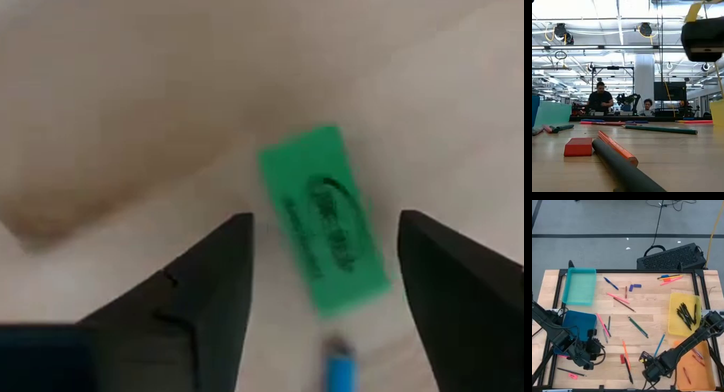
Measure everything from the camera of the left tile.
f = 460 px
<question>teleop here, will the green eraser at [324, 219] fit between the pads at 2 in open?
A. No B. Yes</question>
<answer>B.</answer>
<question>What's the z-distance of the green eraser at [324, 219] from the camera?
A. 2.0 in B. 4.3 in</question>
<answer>B.</answer>
